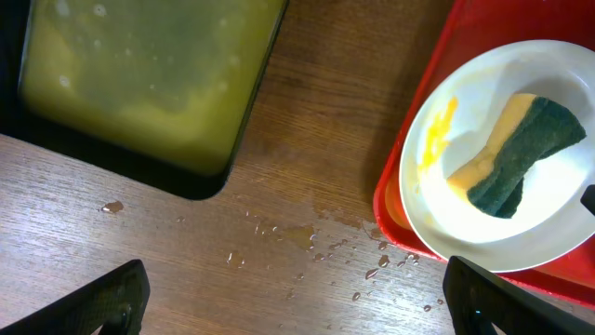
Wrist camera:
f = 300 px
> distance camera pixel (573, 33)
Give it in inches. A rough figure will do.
9 in
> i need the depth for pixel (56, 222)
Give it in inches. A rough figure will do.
11 in
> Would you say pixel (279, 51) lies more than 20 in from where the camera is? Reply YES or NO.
NO
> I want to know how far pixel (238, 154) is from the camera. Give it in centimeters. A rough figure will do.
25 cm
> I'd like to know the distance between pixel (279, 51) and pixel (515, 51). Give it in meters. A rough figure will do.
0.18 m
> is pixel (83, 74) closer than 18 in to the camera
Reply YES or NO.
YES
